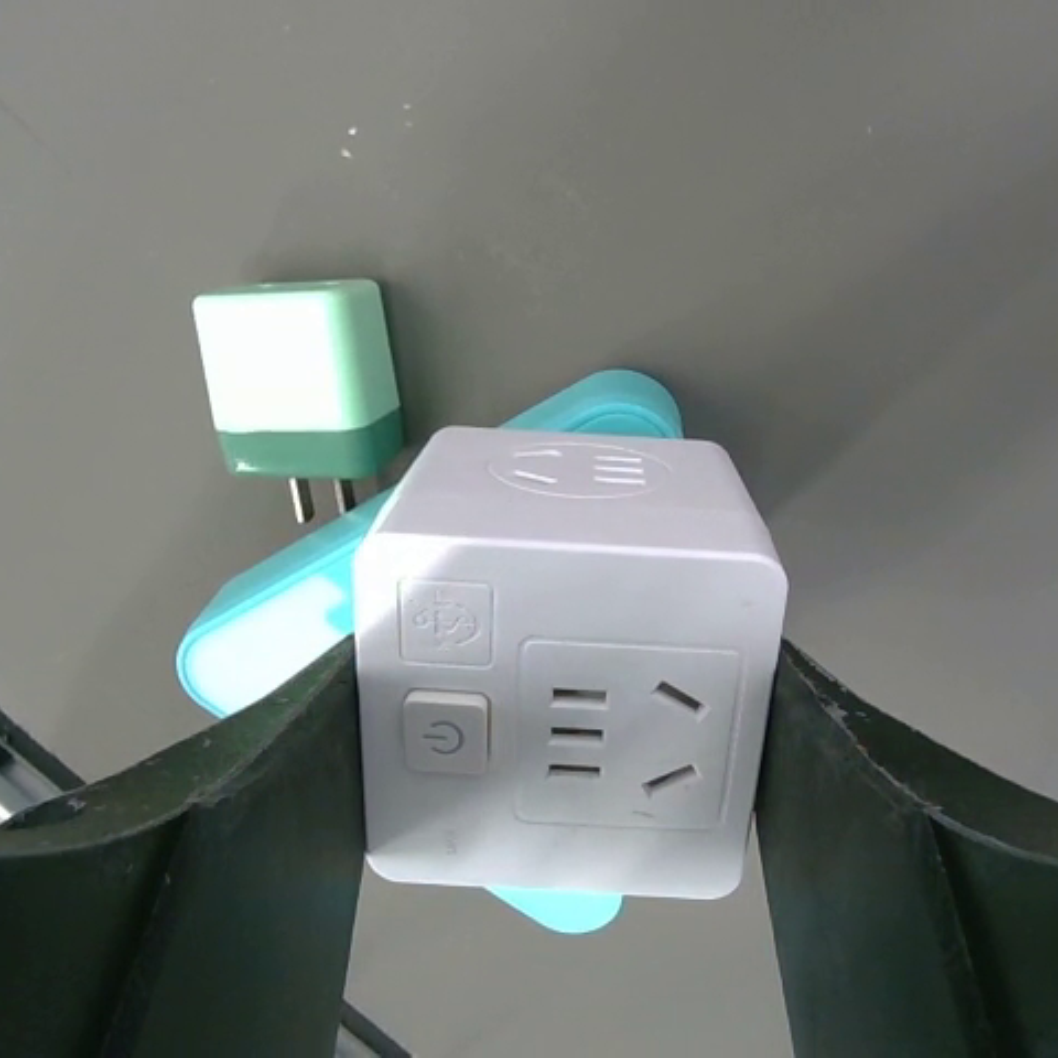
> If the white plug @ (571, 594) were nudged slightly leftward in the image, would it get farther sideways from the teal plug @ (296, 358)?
No
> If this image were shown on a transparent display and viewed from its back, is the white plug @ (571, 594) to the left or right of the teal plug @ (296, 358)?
Left
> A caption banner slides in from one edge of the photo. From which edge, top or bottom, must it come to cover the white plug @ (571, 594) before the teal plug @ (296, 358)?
Bottom
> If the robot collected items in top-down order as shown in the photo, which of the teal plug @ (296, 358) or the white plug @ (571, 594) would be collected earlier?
The teal plug
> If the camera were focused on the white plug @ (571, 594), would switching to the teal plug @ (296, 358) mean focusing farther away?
Yes
